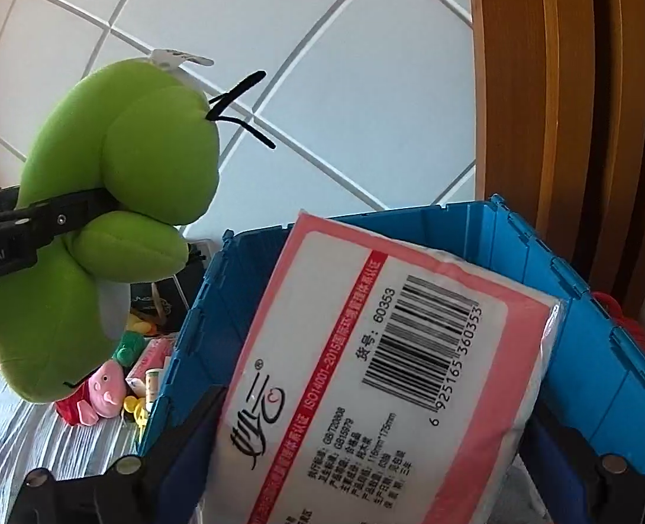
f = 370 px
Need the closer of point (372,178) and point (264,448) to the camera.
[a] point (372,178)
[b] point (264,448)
b
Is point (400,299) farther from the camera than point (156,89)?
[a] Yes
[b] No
b
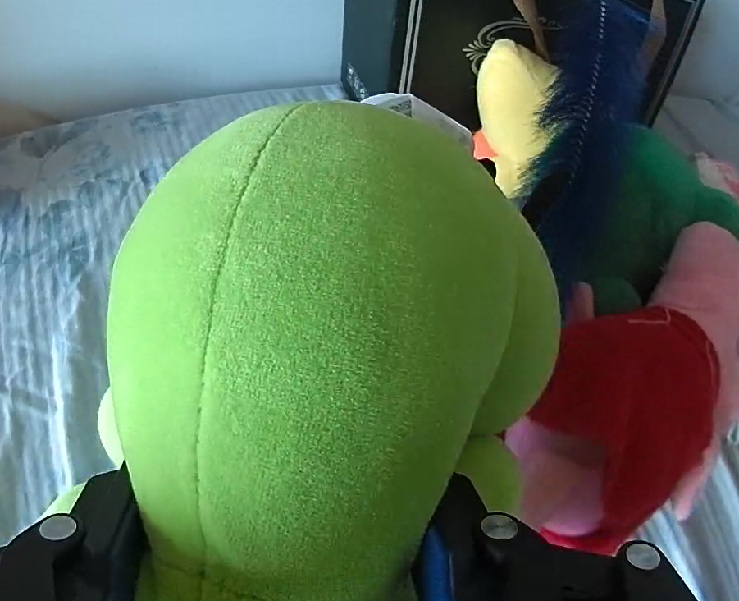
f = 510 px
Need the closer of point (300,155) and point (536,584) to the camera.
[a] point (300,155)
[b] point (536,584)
b
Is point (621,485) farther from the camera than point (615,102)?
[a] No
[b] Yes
a
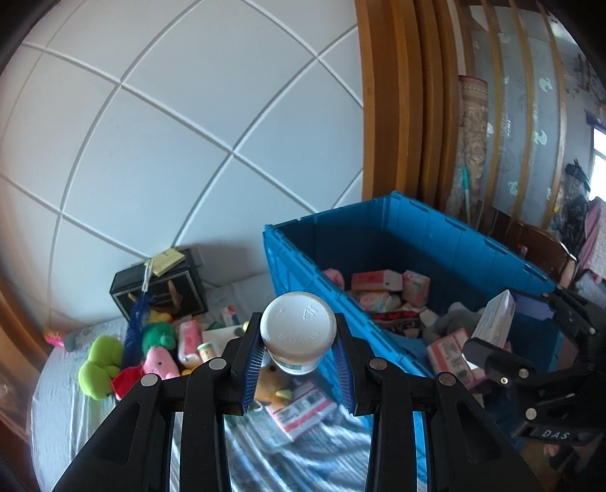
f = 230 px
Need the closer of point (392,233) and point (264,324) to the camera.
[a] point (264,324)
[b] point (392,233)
a
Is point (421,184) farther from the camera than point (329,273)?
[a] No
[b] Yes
b
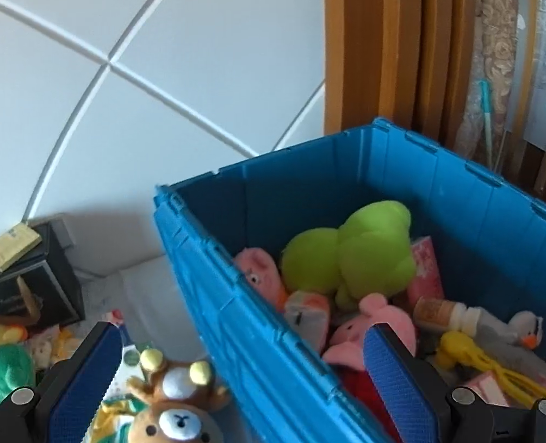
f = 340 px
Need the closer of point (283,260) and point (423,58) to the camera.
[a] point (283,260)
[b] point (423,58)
a
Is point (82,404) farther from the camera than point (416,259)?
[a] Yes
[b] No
b
